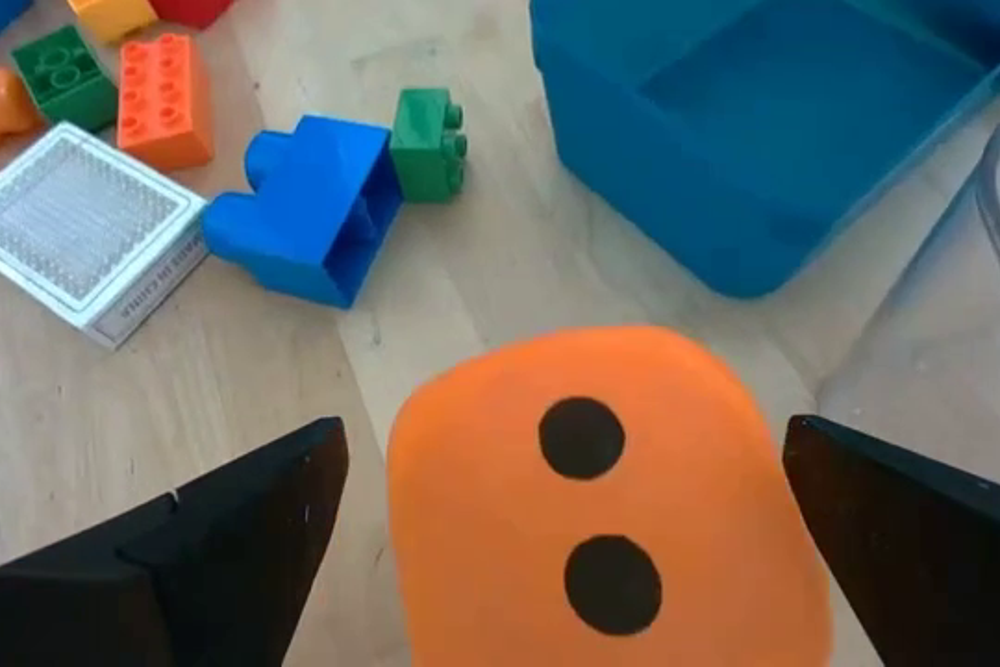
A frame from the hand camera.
### If the robot grabbed the small green brick near (x=69, y=84) when it meant to grab the orange dotted die near (x=604, y=547), did it err to the left or right?
Left.

### If this photo were flipped top-to-bottom, on which side would the blue plastic box near (x=749, y=110) appear, right or left?
Right.

### Claim one: the small green brick near (x=69, y=84) sits left of the orange dotted die near (x=604, y=547). Claim two: the small green brick near (x=69, y=84) sits right of the orange dotted die near (x=604, y=547). Which claim is true, the second claim or the first claim?
The first claim.

### Advising a photographer using on-camera flash on two matching objects: which risks being underexposed, the orange dotted die near (x=604, y=547) or the small green brick near (x=69, y=84)?
The small green brick.

### If the picture were mirrored top-to-bottom, would the orange dotted die near (x=604, y=547) then sit nearer the bottom edge than the small green brick near (x=69, y=84)?
No.

